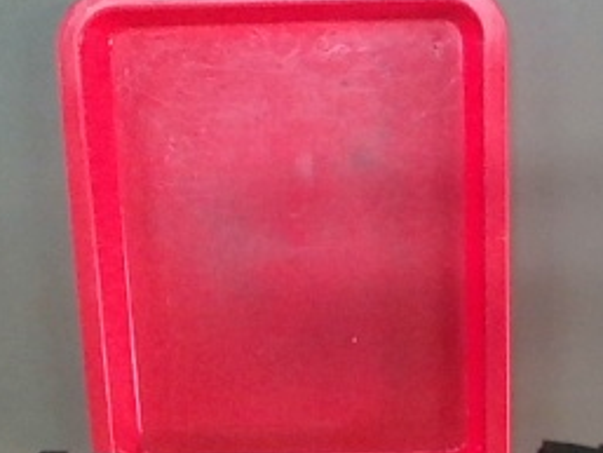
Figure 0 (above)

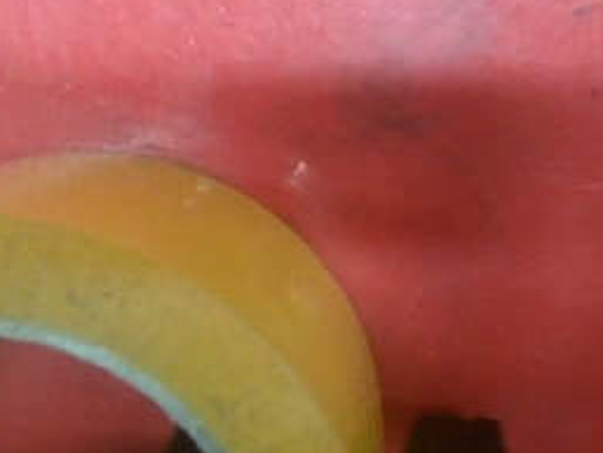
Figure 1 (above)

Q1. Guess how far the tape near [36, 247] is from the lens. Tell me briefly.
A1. 0.126 metres from the camera.

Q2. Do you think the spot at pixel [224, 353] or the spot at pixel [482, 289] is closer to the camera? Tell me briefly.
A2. The spot at pixel [224, 353].

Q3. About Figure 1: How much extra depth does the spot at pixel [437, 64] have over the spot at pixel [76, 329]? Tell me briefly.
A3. Roughly 0.028 metres.

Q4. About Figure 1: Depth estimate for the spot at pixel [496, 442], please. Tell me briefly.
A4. Maybe 0.146 metres.

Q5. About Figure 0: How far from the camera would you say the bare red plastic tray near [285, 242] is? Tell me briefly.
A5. Looks like 0.586 metres.

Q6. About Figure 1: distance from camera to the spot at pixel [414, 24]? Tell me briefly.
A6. Roughly 0.155 metres.

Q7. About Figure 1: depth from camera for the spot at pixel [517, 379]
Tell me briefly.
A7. That's 0.170 metres.

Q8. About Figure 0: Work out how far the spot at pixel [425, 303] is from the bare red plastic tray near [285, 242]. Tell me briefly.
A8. About 0.099 metres.

